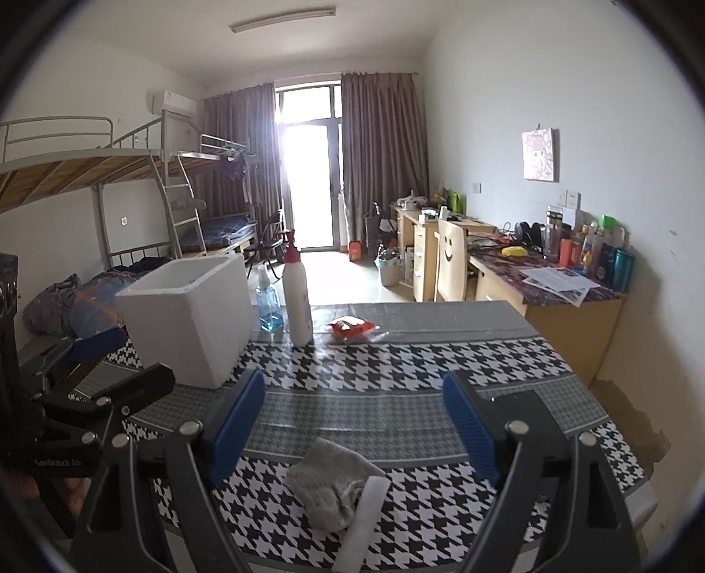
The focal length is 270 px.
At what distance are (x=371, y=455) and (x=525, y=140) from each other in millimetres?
1742

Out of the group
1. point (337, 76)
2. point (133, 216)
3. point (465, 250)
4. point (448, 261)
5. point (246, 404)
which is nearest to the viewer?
point (246, 404)

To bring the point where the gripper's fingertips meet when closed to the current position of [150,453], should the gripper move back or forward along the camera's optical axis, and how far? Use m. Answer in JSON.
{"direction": "back", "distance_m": 0.072}

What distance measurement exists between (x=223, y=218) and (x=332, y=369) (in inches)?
152.77

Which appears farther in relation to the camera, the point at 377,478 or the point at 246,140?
the point at 246,140

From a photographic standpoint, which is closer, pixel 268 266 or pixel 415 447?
pixel 415 447

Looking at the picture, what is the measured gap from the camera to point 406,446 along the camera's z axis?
0.27 m

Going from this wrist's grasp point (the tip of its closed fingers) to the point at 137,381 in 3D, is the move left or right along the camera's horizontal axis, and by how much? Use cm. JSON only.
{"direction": "left", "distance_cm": 11.3}

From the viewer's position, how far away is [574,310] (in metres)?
0.61

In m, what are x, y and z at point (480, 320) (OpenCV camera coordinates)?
(0.268, 0.041, 0.523)

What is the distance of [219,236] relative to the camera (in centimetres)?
296.6

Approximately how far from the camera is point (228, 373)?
0.39 metres

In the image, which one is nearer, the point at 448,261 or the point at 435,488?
the point at 435,488

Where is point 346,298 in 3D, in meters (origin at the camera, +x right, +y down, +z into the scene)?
(-0.058, -0.017, 2.503)

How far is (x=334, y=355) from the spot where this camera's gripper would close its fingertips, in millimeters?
318

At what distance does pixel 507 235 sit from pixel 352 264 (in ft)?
7.53

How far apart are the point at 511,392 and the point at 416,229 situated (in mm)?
1902

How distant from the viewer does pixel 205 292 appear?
0.33 m

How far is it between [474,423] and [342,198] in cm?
399.2

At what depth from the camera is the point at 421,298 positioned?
2.03 meters

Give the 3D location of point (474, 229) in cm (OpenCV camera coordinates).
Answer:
(87.3, -50.7, 175.9)

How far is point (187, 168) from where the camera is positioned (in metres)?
2.43

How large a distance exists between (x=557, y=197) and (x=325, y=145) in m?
3.36

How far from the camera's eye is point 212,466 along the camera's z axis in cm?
6.1

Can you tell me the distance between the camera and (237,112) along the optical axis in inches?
120.34

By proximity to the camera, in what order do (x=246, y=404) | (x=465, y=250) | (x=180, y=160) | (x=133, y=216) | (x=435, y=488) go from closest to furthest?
(x=246, y=404) < (x=435, y=488) < (x=465, y=250) < (x=180, y=160) < (x=133, y=216)

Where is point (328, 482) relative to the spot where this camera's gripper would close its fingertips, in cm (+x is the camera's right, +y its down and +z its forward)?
(-2.4, 13.5, 8.3)
